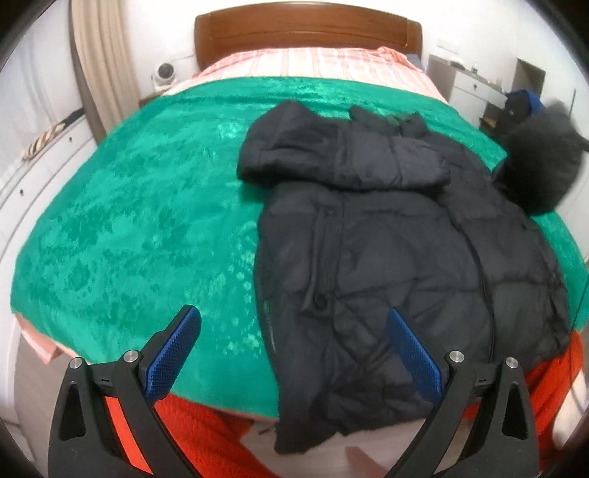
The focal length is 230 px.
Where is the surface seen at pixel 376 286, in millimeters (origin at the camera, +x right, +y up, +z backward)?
(80, -41, -205)

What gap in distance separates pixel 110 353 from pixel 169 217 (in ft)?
0.732

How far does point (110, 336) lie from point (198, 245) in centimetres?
17.9

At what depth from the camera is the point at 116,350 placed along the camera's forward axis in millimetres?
194

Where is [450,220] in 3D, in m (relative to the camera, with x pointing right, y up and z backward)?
(0.204, 0.029, -0.242)

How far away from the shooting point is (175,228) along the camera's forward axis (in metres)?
0.308

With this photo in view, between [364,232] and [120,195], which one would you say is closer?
[364,232]

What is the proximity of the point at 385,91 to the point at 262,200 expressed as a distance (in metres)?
0.950

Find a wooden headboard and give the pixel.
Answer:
(306, 37)

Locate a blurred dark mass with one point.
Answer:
[541, 162]

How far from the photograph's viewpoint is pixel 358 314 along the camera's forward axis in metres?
0.194

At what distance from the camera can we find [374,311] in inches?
7.62

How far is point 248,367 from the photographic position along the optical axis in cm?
19.8

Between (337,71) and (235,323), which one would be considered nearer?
(235,323)

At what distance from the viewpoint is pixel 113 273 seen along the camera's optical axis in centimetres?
25.7

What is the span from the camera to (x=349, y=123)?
1.398ft

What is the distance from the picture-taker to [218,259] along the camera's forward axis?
27.3 cm

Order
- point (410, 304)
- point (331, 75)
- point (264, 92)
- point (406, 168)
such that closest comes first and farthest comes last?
1. point (410, 304)
2. point (406, 168)
3. point (264, 92)
4. point (331, 75)

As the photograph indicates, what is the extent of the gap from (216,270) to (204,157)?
0.272 m

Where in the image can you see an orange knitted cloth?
(206, 434)

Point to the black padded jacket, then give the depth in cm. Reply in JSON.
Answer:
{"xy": [387, 265], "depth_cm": 21.3}
